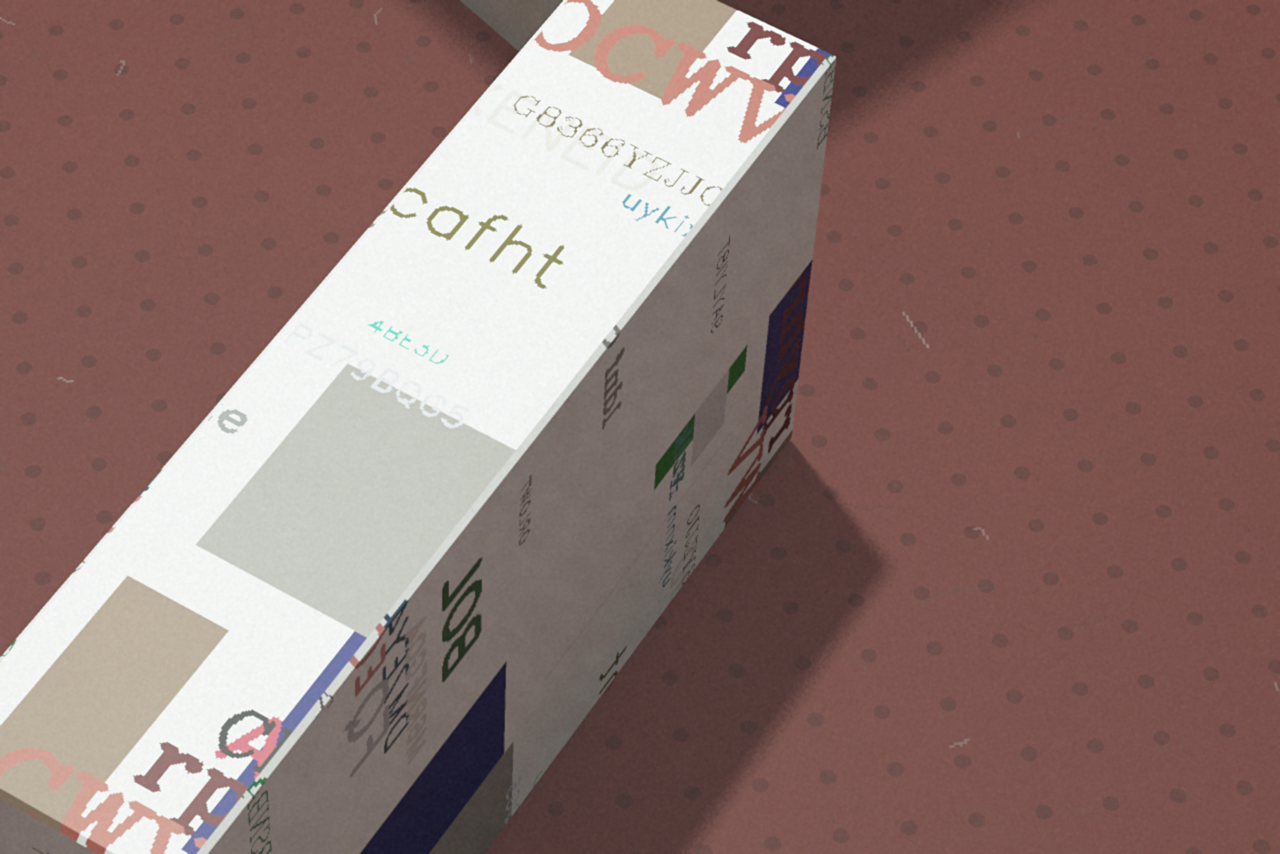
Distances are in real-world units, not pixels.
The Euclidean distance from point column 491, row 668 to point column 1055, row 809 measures 9.8 centimetres.
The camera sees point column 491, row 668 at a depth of 54.8 centimetres.
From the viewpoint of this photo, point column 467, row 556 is 51.7 centimetres away.
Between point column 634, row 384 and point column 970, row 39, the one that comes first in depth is point column 634, row 384.
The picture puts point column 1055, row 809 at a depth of 59.5 centimetres.
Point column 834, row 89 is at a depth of 67.9 centimetres.
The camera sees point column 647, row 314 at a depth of 53.8 centimetres.
